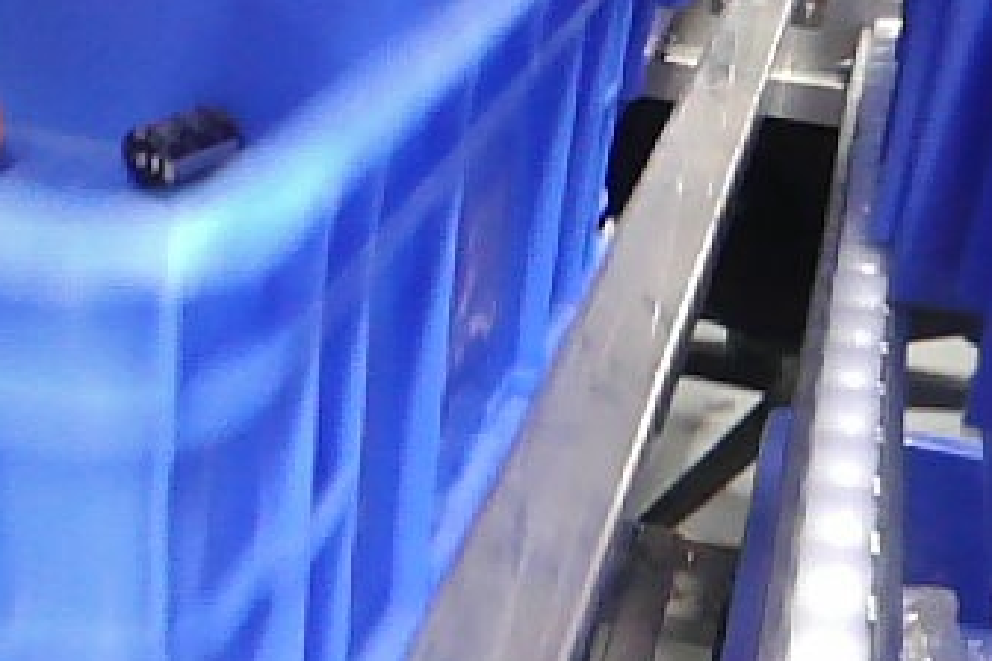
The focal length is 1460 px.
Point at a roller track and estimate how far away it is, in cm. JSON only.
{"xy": [831, 591], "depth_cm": 41.5}
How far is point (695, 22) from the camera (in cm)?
91.3
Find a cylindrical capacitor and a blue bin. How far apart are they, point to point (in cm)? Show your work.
Cylindrical capacitor: pixel (181, 143), depth ≈ 58.3 cm
Blue bin: pixel (358, 323), depth ≈ 26.0 cm
Gap in the image plane ≈ 12.2 cm
Depth gap = 58.3 − 26.0 = 32.3 cm
Distance = √(gap in the image plane² + depth gap²) = √(12.2² + 32.3²) = 34.5 cm
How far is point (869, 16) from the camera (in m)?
0.980
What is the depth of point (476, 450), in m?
0.422
